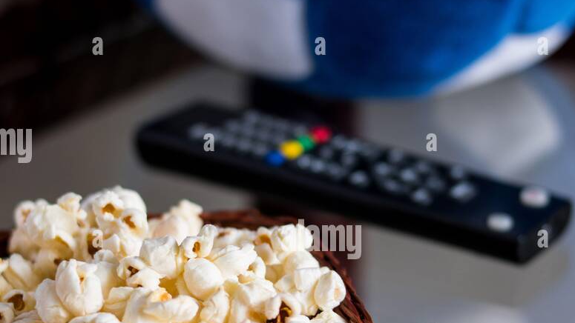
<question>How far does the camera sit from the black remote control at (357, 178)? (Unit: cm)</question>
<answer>74.1 cm</answer>
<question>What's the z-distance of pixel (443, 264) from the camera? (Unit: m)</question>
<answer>0.711 m</answer>
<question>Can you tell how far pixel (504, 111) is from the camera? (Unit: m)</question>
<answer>0.844 m</answer>
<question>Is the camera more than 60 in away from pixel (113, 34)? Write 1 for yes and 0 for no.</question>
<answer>0</answer>
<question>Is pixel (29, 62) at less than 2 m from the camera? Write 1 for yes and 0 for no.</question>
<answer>1</answer>
